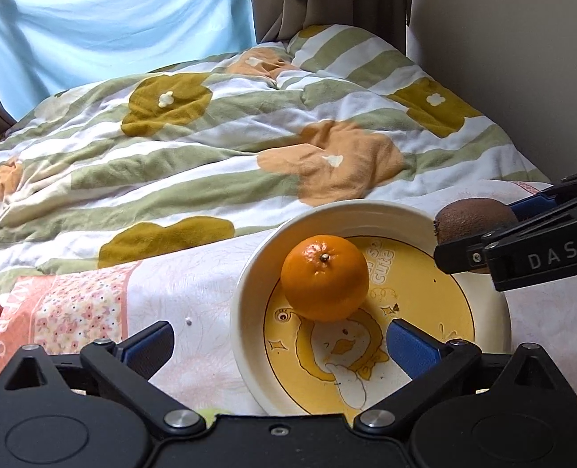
Question: I'd like the distance from the camera to the surface at 462,319. (Unit: meters) Format: JSON
Answer: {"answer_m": 0.225}

Question: what depth is the surface at 386,97 at
(Unit: meters) Format: JSON
Answer: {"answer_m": 0.809}

Question: depth from camera for the surface at 306,275
(Unit: meters) Format: JSON
Answer: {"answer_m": 0.209}

Question: Given the surface at 96,104 and the surface at 547,299, return the one closer to the camera. Format: JSON
Answer: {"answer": "surface at 547,299"}

Question: camera to the surface at 342,265 distance pls
(Unit: meters) Format: JSON
Answer: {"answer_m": 0.209}

Question: Compute the norm of the vector from the surface at 306,275 to the surface at 386,97. (Unit: meters) Format: JSON
Answer: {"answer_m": 0.760}

Question: Depth estimate for the surface at 5,234, please. (Unit: meters) Format: JSON
Answer: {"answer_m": 0.575}

